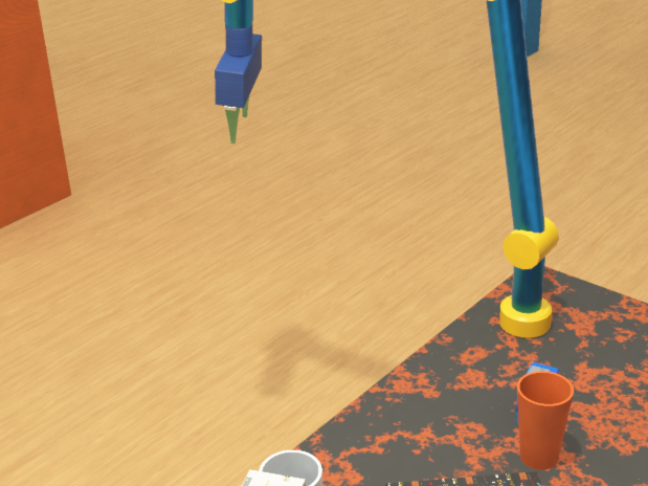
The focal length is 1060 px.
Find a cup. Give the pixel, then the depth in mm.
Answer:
(542,418), 1241 mm

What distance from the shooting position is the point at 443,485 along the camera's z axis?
4.002 feet

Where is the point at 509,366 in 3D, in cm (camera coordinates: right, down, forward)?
(25.7, 17.0, 147.2)

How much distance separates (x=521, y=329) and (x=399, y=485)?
38.5cm

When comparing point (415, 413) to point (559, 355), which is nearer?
point (415, 413)

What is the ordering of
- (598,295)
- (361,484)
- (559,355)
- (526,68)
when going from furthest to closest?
(598,295) → (559,355) → (526,68) → (361,484)

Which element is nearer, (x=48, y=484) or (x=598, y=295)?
(x=598, y=295)

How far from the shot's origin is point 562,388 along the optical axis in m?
1.276

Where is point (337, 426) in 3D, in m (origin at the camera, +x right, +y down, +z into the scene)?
(0.018, 0.237, 1.374)

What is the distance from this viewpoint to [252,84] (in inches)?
66.18

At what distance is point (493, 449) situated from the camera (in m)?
1.325

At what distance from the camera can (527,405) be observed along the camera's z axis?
1244 millimetres

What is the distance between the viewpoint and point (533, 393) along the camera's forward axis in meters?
1.294

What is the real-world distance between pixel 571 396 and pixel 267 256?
178.0 cm

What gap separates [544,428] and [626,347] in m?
0.308

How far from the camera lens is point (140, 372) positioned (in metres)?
2.519

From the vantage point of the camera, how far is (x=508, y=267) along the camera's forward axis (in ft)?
9.398

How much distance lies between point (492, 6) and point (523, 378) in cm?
46.4
